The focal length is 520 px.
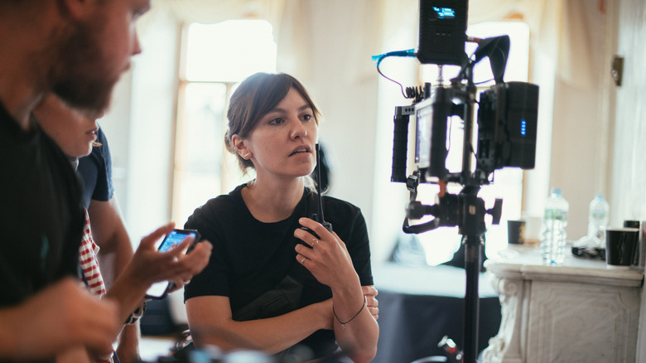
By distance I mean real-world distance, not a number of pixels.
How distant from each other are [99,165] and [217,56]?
3630 mm

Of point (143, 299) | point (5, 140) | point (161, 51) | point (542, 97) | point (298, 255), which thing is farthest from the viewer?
point (161, 51)

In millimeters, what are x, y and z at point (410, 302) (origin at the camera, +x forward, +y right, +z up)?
(3158, 531, -738)

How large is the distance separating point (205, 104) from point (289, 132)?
144 inches

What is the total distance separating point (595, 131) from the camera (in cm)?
395

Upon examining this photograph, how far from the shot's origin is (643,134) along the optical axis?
2.57 meters

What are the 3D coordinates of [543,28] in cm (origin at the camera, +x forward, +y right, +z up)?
(397, 169, 117)

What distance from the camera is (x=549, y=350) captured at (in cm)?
224

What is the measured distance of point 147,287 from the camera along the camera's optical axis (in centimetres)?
94

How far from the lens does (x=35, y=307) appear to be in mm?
514

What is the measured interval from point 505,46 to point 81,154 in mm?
1063

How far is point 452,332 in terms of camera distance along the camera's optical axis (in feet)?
10.1

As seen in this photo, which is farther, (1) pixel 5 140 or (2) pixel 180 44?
(2) pixel 180 44

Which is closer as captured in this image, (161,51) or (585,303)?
(585,303)

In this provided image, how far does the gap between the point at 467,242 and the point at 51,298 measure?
96 centimetres

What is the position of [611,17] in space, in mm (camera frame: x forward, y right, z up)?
(3652, 2029, 1150)

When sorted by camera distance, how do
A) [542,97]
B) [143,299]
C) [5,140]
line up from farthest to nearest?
1. [542,97]
2. [143,299]
3. [5,140]

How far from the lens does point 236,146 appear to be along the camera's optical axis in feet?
5.21

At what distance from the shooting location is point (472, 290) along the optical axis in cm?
126

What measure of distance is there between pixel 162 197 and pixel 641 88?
3.94 meters

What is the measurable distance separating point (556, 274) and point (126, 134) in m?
3.78

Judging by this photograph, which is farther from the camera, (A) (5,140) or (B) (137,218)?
(B) (137,218)

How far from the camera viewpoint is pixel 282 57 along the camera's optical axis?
169 inches
